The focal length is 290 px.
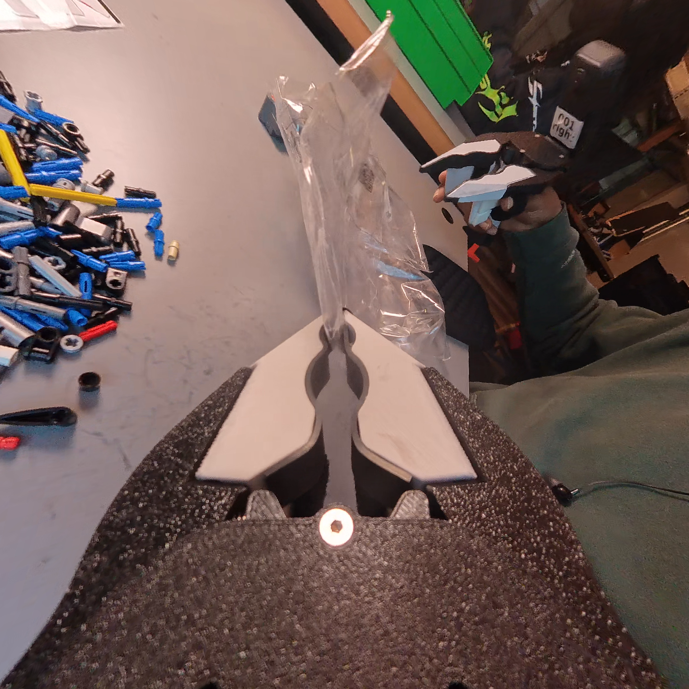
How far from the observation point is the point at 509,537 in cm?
5.4

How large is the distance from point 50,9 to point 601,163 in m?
1.180

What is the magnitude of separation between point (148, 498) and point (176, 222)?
7.29 inches

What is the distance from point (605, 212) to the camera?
4.383m

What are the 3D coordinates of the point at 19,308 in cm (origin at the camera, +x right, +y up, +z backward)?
(-13.6, 1.5, -12.1)

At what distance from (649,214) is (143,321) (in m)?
4.183

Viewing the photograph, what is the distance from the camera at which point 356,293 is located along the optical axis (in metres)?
0.159

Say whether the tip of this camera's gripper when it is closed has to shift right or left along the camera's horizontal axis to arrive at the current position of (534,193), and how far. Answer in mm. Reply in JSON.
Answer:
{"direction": "right", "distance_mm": 209}

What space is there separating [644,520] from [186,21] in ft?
1.896

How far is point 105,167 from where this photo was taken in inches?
6.86

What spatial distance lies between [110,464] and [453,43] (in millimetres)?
765

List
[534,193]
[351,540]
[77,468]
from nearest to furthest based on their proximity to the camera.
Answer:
[351,540], [77,468], [534,193]

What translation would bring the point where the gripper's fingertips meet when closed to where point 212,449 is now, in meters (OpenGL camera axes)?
(-0.032, -0.040, 0.083)

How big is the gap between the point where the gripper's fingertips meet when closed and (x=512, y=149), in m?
0.341

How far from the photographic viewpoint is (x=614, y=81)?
266 millimetres

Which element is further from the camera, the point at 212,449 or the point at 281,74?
the point at 281,74

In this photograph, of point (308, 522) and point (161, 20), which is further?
point (161, 20)

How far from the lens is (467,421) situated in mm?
78

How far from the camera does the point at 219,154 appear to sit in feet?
0.779

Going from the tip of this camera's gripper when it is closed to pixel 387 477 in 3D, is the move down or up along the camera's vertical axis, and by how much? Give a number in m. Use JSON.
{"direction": "down", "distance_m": 0.046}

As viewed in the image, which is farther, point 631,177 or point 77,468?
point 631,177

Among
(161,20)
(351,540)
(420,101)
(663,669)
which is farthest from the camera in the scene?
(420,101)

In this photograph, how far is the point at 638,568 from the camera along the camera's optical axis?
20.1 cm

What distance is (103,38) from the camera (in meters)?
0.208

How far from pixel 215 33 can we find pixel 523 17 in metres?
1.097

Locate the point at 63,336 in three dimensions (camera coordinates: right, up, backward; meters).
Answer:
(-0.128, 0.004, -0.132)

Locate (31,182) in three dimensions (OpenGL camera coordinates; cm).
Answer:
(-15.7, 8.1, -14.5)
